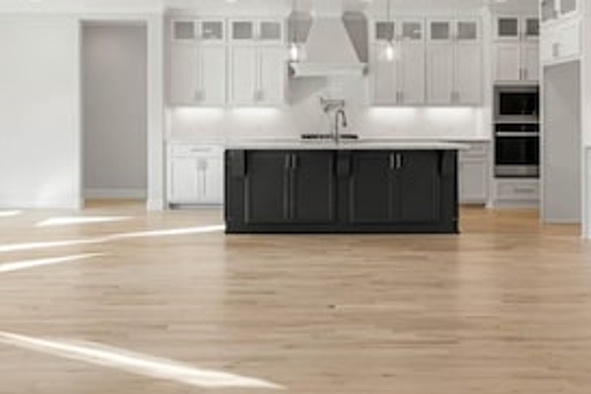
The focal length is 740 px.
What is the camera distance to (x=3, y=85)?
10120mm

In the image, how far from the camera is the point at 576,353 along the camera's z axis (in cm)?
371

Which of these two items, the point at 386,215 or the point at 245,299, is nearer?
the point at 245,299

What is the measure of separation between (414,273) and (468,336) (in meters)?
1.74

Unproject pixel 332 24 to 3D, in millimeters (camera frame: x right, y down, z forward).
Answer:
(481, -2275, 9612)

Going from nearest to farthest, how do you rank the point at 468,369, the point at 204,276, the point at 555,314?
the point at 468,369, the point at 555,314, the point at 204,276

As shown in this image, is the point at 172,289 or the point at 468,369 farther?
the point at 172,289

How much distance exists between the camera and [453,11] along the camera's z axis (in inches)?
408

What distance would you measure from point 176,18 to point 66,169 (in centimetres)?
263

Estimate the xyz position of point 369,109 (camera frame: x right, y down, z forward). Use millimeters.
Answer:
(1079, -1310, 10917)

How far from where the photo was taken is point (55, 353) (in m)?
3.64

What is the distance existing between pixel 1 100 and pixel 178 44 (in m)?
2.58

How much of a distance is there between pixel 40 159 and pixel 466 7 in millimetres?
6293

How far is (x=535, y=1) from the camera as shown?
31.6ft

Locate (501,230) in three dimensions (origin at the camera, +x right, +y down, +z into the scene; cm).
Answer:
(220, 33, 813)

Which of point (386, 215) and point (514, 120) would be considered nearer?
point (386, 215)

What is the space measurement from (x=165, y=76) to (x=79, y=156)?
164 cm

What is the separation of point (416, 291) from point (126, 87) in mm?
7537

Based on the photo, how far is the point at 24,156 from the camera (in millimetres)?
10224

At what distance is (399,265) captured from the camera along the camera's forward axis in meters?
6.11

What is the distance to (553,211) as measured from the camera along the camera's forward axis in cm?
882

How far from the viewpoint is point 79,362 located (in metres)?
3.52

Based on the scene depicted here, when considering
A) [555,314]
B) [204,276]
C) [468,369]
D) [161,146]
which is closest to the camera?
[468,369]
